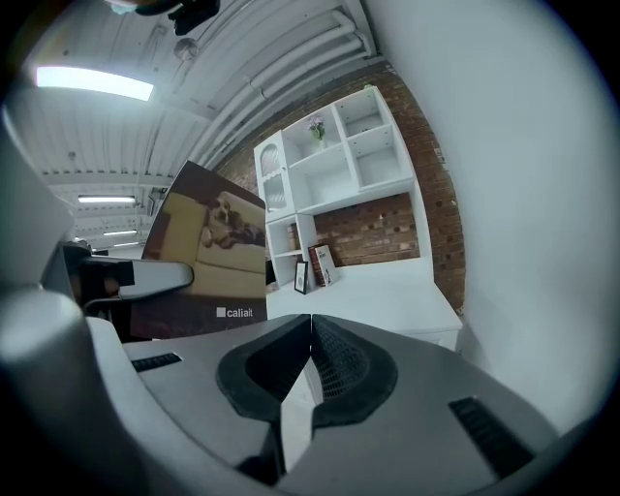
Comparing the spot at pixel (404, 319) with the spot at pixel (299, 148), the nearer to the camera is the spot at pixel (404, 319).
The direct distance between the spot at pixel (404, 319) and the spot at pixel (284, 259) works out to 915 millimetres.
Relative to the camera, the spot at pixel (284, 259) sits at a depth of 1153 millimetres.
Along the camera's viewing axis, the spot at pixel (359, 243) is 1063 millimetres out.
In this image, the depth of the spot at pixel (305, 303) is roughly 742 millimetres.
